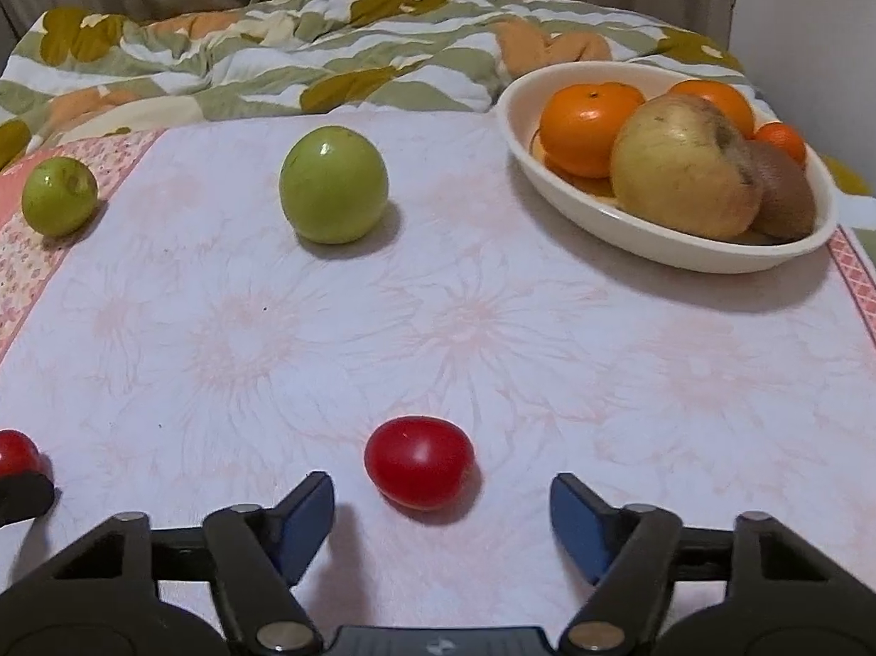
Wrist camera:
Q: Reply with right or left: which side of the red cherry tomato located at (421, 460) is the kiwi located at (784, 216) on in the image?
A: right
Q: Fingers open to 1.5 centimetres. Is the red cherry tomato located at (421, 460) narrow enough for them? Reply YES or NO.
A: NO
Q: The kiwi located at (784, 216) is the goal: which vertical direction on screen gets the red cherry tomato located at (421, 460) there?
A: up
